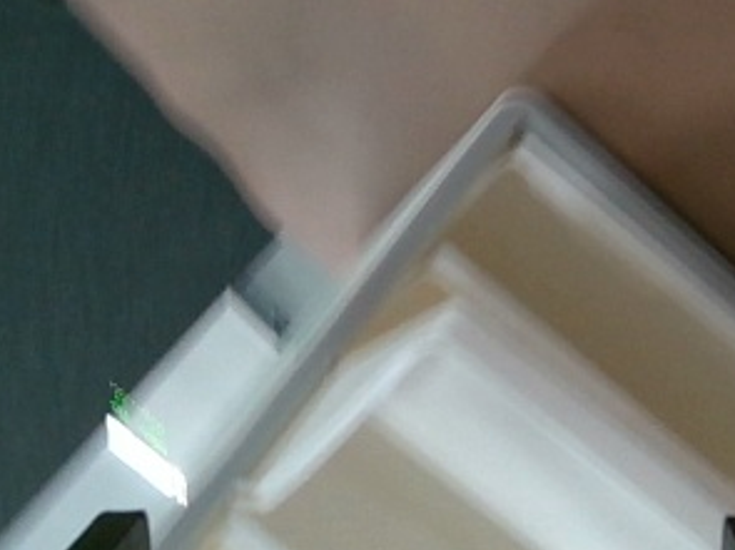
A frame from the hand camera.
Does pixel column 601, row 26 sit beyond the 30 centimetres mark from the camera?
yes
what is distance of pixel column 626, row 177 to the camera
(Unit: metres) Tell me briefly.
Pixel column 626, row 177 is at a depth of 0.429 metres.
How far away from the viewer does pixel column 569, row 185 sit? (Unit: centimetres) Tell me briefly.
The depth of pixel column 569, row 185 is 42.9 centimetres.
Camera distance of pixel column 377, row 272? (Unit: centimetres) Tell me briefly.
Pixel column 377, row 272 lies at roughly 38.4 centimetres from the camera.
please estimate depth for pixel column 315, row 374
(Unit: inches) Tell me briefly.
Relative to the camera, pixel column 315, row 374 sits at a depth of 14.6 inches.
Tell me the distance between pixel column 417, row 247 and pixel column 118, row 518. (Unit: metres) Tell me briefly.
The straight-line distance between pixel column 417, row 247 and pixel column 118, row 518 is 0.249 metres.
